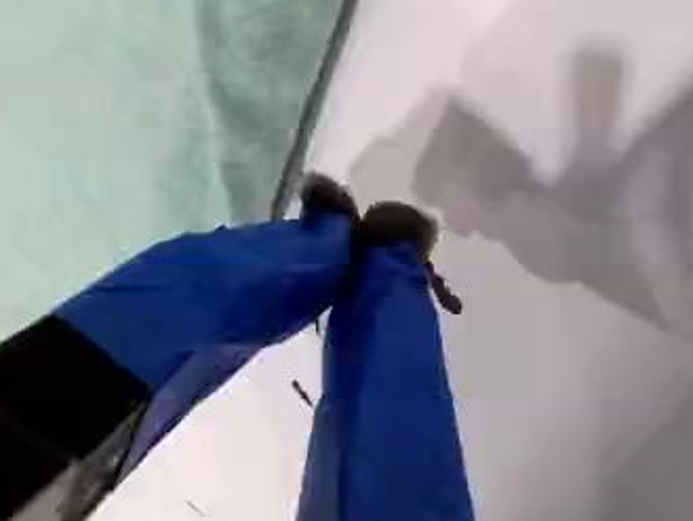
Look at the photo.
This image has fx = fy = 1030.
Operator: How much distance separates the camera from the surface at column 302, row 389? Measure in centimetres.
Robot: Depth: 21.4 cm.
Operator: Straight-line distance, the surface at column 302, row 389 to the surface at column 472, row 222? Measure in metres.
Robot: Best guess: 0.056 m.
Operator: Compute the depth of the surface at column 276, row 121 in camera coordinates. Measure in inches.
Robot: That's 7.8 in.
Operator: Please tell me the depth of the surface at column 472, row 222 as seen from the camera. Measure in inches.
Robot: Roughly 7.2 in.
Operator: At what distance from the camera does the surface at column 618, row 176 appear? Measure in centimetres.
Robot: Close to 16.4 cm.
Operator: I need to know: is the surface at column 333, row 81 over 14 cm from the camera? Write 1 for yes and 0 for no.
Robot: 1
